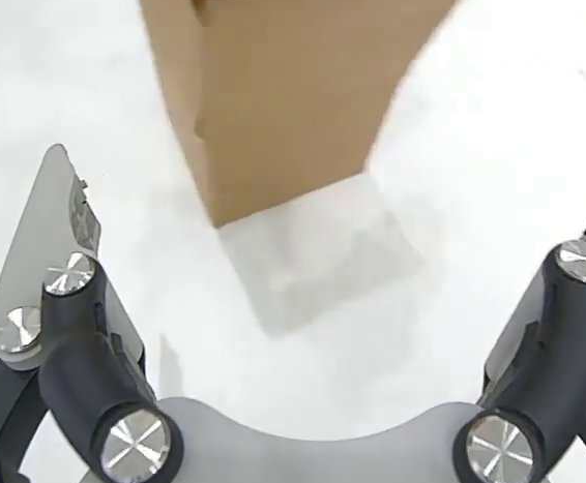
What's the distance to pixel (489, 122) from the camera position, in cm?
26.9 centimetres

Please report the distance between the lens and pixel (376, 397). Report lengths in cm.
21.8 centimetres

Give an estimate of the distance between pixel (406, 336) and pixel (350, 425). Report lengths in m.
0.041 metres

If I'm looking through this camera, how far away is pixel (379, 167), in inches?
10.0 inches

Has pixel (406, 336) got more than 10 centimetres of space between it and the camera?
yep

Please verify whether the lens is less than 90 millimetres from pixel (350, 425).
nope

